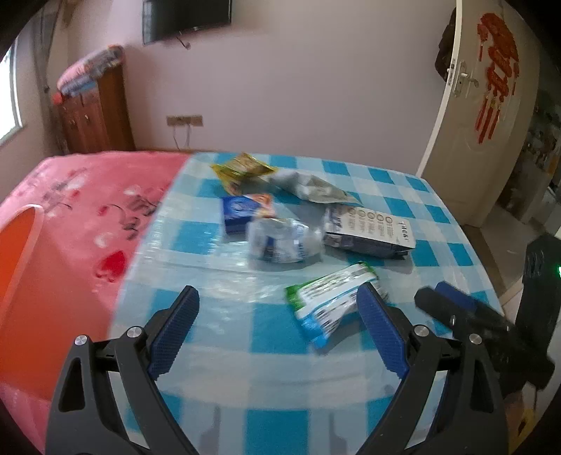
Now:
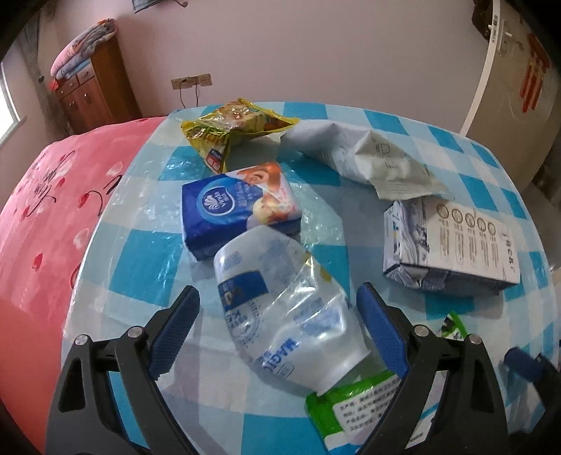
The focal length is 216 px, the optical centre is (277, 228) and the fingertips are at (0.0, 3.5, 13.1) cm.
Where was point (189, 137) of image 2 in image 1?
[218, 173]
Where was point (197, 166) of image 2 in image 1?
[220, 191]
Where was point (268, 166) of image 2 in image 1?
[265, 194]
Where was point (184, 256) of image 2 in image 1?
[220, 233]
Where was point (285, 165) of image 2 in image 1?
[272, 194]
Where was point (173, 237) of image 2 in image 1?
[212, 225]
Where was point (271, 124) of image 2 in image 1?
[262, 170]
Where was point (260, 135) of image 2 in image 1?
[257, 176]
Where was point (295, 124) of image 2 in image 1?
[276, 170]
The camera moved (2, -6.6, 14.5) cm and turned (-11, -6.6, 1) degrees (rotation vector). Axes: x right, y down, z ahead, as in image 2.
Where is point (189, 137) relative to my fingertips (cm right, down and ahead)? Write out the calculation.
In image 1: (218, 173)
Lens distortion: too large to triangulate
Estimated depth ~ 16.6 cm
Right of the camera ~ -7.7 cm
Down from the camera ~ -8.0 cm
From the fingertips = (right, down, depth) - fingertips = (-7.7, -8.0, 16.6) - (0.0, 3.5, 13.1) = (-7.7, -11.5, 3.5) cm
If I closed now, would that point be between the fingertips? no
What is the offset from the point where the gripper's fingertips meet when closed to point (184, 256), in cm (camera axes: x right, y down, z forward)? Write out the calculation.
In image 1: (220, 233)
Lens distortion: small
With the camera's turn undone = (220, 233) rotated by (11, 6.6, -1) degrees = (245, 192)
Parallax in y = 192 - 256 = -64 px
Pixels from centre = 192 - 228 = -36 px
Depth = (focal length * move down - pixels from centre * move ahead) / parallax = (216 * (-6.6) - (-36) * 14.5) / (-64) = (-1425.6 - (-522)) / (-64) = -903.6 / (-64) = 14.1 cm
Right of the camera ~ -6.5 cm
Down from the camera ~ 2.0 cm
From the fingertips = (right, down, depth) - fingertips = (-6.5, 2.0, 14.1) - (0.0, 3.5, 13.1) = (-6.5, -1.5, 1.0) cm
If I closed now, would that point be between the fingertips? no
